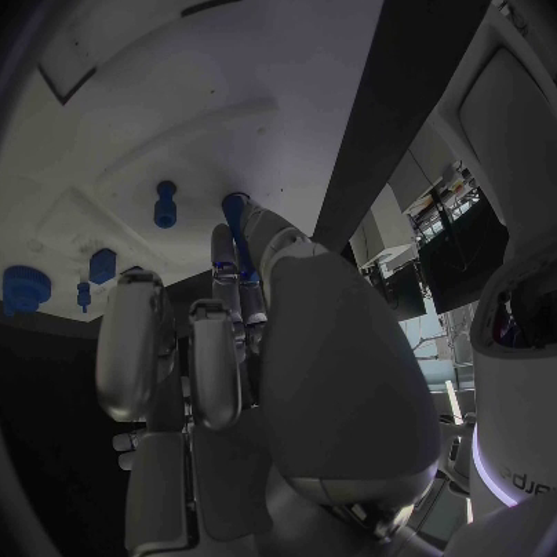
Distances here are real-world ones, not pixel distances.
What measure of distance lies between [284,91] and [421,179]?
1.01 m

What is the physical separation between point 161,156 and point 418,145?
1096mm

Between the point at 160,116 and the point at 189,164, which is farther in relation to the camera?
the point at 189,164

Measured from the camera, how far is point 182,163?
0.09m

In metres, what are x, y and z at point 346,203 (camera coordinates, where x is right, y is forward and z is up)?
(0.079, 0.202, 0.071)

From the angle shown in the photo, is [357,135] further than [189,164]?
Yes

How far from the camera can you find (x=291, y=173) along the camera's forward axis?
133 millimetres

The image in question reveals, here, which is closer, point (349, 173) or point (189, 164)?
point (189, 164)

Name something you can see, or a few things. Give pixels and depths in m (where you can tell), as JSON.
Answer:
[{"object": "board", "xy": [138, 117]}, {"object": "blue peg", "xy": [167, 203], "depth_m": 0.093}]

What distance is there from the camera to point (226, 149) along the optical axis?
0.10 meters

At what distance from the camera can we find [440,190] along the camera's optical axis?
70.9 centimetres

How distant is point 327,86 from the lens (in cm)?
8.0

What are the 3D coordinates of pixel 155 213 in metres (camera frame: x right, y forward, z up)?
(-0.070, 0.091, 0.031)

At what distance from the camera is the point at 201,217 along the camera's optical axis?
0.444ft

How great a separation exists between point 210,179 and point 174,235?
5.8 cm

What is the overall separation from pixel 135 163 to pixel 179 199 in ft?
0.12

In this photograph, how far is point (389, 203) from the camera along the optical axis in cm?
136.7

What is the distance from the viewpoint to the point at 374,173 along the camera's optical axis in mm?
163
